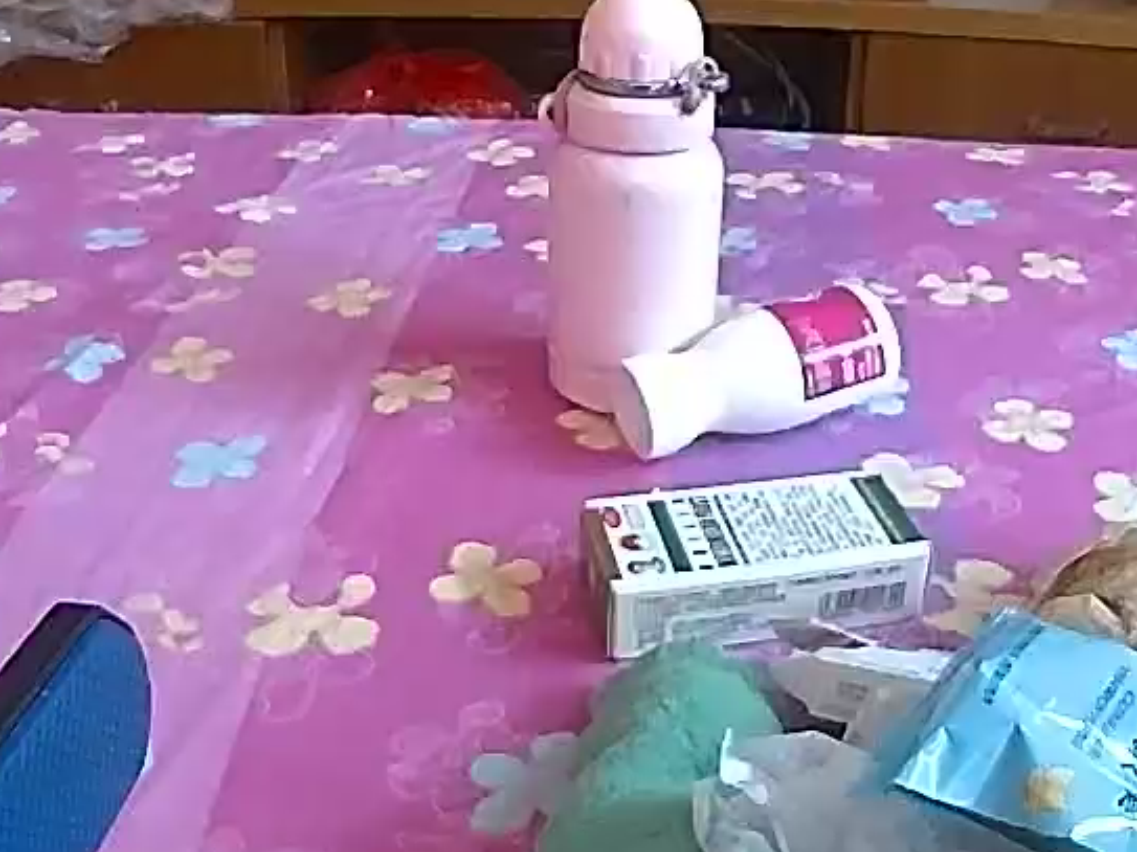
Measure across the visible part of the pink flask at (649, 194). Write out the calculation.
True size ≈ 6.5 cm
Endpoints: (551, 194), (723, 194)
Size in the image = 723 - 551 = 172 px
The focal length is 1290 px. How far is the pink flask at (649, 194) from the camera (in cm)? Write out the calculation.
Depth = focal length · true size / size in the image = 1290 · 6.5 / 172 = 48.8 cm
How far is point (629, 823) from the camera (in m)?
0.259
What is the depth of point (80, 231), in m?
0.666
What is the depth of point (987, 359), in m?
0.572
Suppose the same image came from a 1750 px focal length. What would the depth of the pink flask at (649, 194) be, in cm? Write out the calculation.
Depth = focal length · true size / size in the image = 1750 · 6.5 / 172 = 66.1 cm
